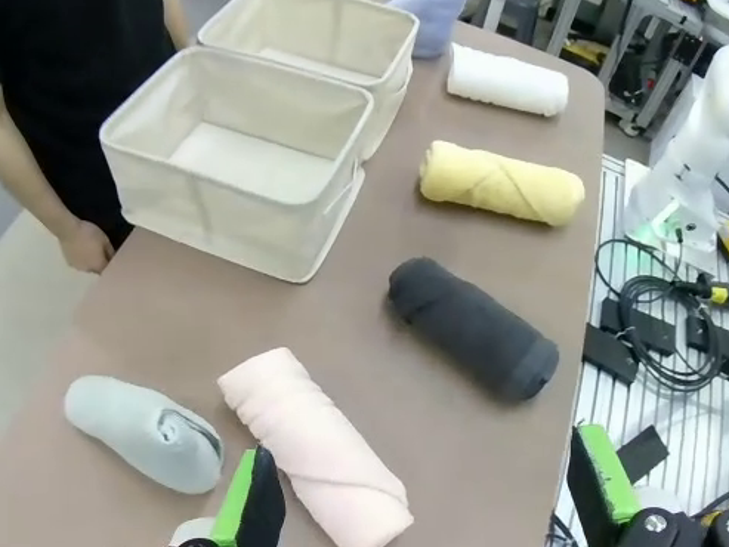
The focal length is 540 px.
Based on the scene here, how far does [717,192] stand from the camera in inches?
80.51

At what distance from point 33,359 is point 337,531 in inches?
54.35

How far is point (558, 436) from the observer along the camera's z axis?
572mm

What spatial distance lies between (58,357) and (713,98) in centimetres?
104.8

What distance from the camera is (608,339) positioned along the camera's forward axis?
80.8cm

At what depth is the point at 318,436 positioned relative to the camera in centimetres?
47.3

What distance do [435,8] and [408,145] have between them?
0.882 feet

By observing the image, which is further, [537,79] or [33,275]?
[33,275]

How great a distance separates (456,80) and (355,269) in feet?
1.31

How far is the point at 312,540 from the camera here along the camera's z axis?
0.48 m

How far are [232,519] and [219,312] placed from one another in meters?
0.52

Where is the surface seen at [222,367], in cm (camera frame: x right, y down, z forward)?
(-15.7, 10.3, 57.2)

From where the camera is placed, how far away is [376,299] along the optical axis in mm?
645

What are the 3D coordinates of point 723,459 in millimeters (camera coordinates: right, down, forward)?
(608, 306, 720)

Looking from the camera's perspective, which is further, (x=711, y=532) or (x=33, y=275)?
(x=33, y=275)

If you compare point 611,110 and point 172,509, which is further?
point 611,110

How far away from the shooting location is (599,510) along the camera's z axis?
0.10 metres

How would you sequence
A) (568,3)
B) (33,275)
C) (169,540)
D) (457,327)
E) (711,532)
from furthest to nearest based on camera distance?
(568,3), (33,275), (457,327), (169,540), (711,532)

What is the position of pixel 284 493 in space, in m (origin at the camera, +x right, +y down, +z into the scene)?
(-0.081, 0.221, 0.505)

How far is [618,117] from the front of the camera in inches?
97.15

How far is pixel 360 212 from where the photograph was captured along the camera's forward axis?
0.71 meters

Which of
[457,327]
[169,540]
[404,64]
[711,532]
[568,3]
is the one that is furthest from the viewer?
[568,3]

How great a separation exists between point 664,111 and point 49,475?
8.873ft
